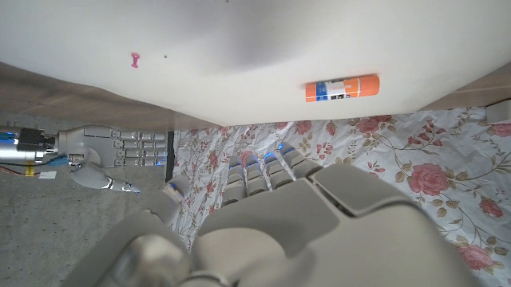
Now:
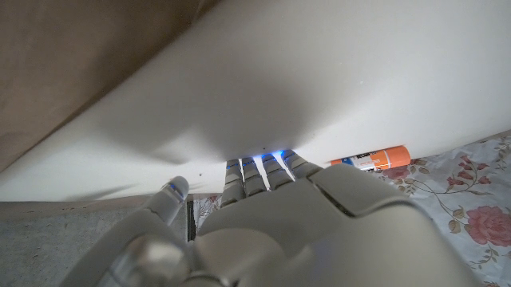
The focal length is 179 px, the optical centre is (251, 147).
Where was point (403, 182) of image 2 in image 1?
[371, 137]
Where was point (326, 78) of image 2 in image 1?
out of view
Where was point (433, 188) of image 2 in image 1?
[394, 144]
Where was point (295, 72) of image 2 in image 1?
out of view
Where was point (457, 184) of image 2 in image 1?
[414, 143]
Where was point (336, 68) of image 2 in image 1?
out of view
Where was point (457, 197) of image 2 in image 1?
[411, 153]
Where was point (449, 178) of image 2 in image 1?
[409, 138]
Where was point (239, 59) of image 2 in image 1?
out of view
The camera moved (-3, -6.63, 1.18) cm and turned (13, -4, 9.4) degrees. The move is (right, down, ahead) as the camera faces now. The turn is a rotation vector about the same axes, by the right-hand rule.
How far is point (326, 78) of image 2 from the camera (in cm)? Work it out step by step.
Same point in image 1: out of view, so can't triangulate
Depth ≈ 6.8 cm
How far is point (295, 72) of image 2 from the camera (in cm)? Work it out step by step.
Same point in image 1: out of view, so can't triangulate
Depth ≈ 6.3 cm
